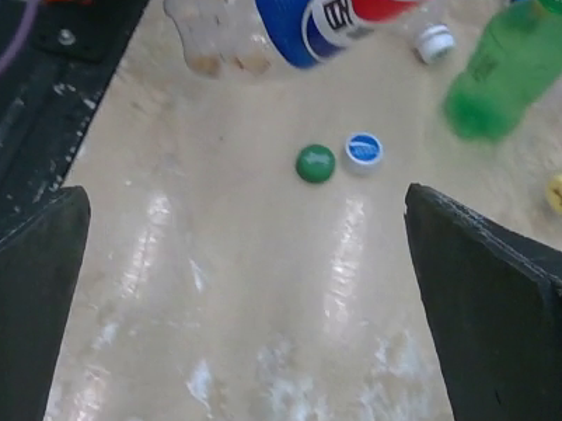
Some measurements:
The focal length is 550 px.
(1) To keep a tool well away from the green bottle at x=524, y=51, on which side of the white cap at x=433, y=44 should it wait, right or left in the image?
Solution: left
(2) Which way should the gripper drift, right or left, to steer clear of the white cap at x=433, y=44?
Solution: left
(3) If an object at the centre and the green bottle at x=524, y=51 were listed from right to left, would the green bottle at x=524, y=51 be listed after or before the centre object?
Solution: before
